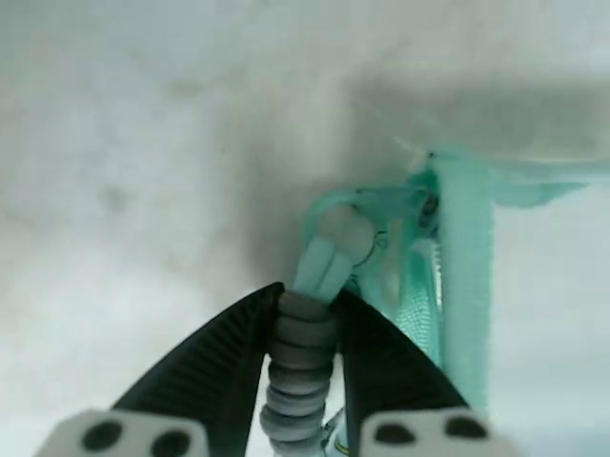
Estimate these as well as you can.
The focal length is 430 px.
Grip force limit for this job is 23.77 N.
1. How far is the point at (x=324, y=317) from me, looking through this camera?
118 mm
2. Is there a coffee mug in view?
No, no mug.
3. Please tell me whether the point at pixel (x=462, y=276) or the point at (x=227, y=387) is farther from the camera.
The point at pixel (x=462, y=276)
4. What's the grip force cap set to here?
The grip force limit is 23.77 N.
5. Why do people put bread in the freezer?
Freezing slows mould and staling, so the bread keeps much longer.
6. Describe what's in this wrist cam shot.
A gripper with black fingers and a ribbed grey piece between them is up against a teal-edged item with a pale panel, on a whitish surface.
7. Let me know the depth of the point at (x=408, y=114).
122 mm
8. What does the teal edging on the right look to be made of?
Fabric or mesh, by the look of it.
